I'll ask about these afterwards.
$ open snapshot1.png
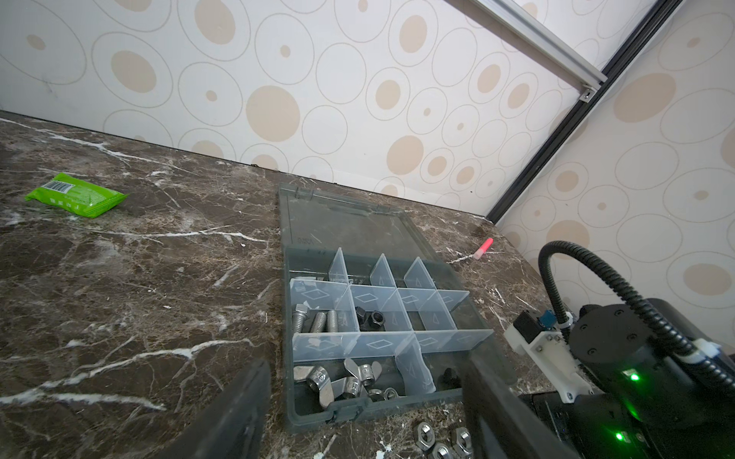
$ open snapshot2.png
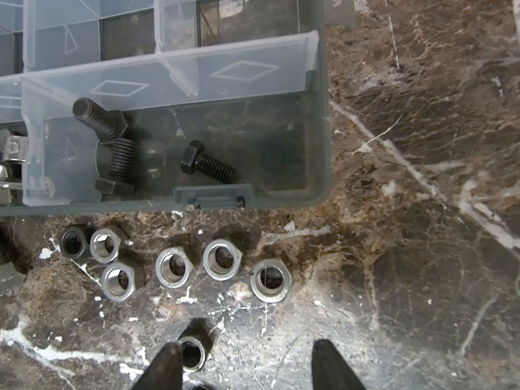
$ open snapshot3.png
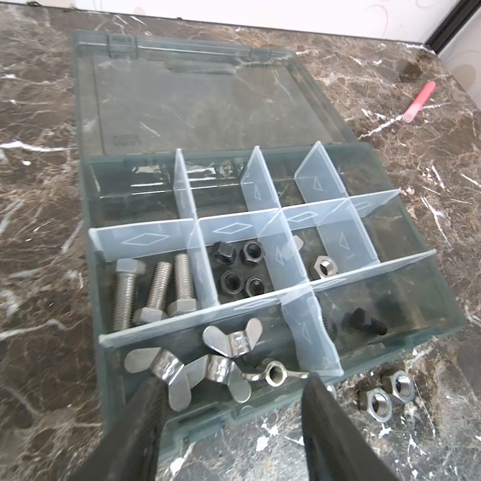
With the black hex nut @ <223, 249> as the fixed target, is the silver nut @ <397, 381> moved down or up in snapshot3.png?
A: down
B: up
B
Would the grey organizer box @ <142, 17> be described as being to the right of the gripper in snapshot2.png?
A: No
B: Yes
A
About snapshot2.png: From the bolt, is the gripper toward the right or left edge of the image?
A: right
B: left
A
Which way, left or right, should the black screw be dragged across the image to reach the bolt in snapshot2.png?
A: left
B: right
A
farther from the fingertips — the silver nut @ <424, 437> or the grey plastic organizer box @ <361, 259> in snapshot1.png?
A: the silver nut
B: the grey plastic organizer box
B
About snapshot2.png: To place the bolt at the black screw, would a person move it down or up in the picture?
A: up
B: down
A
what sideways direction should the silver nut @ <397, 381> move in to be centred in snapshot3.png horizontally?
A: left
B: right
A
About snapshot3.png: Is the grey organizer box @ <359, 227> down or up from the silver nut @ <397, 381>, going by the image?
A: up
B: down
A
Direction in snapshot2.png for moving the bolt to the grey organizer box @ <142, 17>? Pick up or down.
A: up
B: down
A
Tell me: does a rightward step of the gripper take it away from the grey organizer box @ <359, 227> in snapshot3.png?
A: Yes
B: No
B
